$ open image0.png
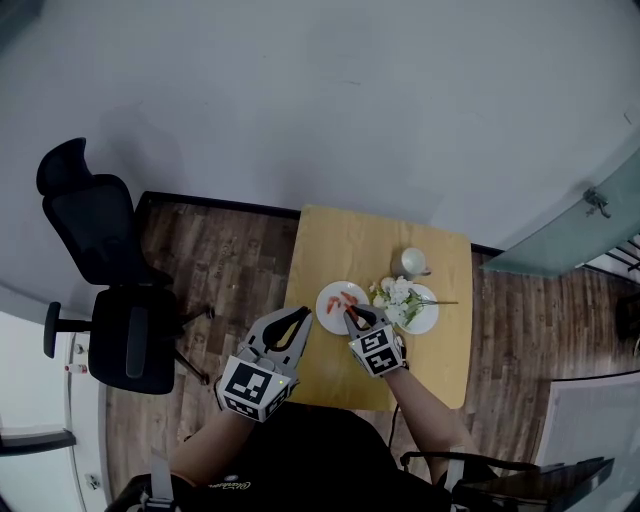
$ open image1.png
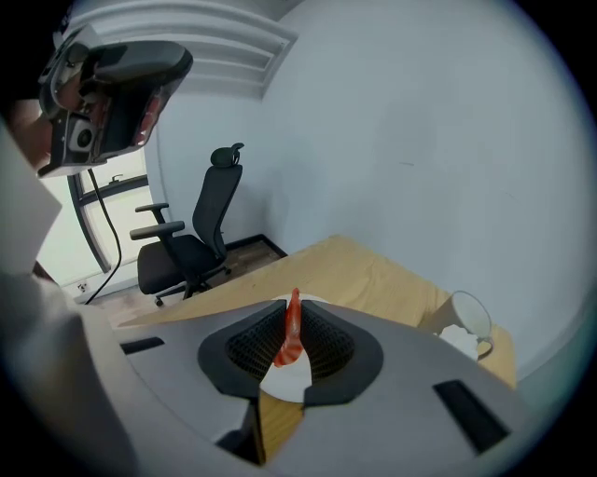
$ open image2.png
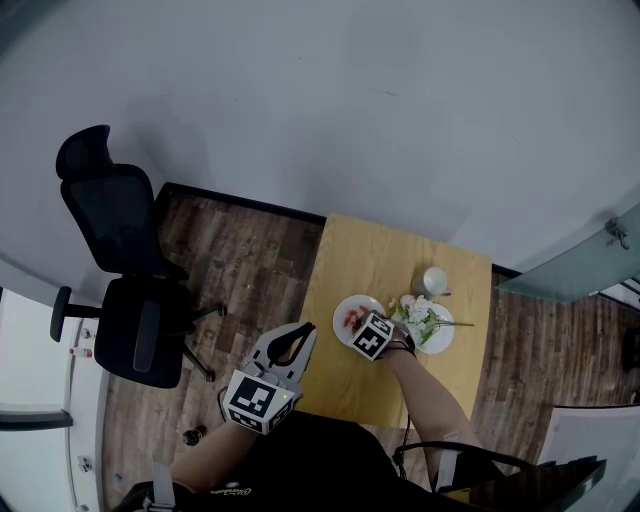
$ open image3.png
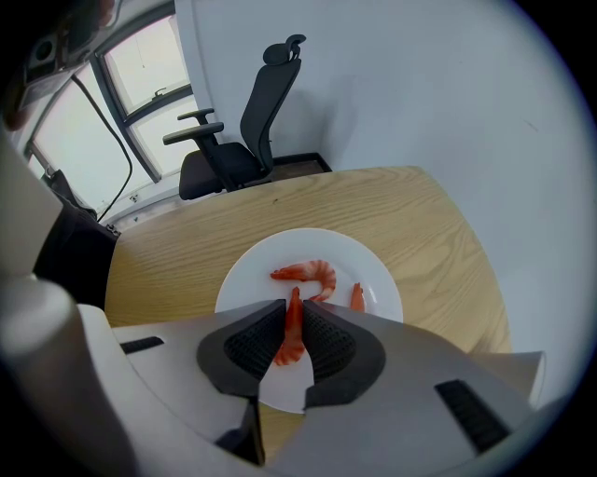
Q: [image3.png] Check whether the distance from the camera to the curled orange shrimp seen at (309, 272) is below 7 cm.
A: no
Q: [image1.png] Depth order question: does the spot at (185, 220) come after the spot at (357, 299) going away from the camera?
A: yes
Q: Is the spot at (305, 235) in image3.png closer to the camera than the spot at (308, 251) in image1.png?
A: yes
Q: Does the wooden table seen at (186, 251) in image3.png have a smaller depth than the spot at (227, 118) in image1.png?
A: yes
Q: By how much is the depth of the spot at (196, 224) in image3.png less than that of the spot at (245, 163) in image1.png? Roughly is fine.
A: 105 cm
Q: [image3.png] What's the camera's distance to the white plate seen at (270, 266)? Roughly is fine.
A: around 13 cm
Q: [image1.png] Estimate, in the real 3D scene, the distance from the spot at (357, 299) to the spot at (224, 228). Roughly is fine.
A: around 139 cm
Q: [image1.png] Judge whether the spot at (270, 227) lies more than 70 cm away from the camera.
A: yes
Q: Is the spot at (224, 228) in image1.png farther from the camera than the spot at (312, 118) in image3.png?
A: yes
